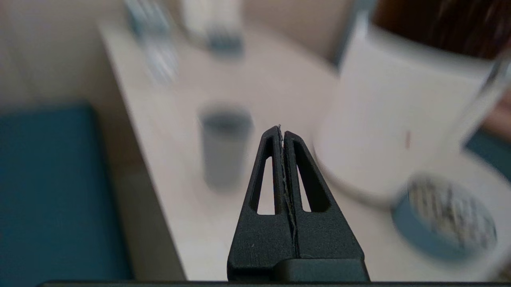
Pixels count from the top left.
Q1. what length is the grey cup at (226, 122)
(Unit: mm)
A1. 125

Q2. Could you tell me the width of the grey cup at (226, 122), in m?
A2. 0.060

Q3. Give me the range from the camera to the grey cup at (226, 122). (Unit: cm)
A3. 39.2

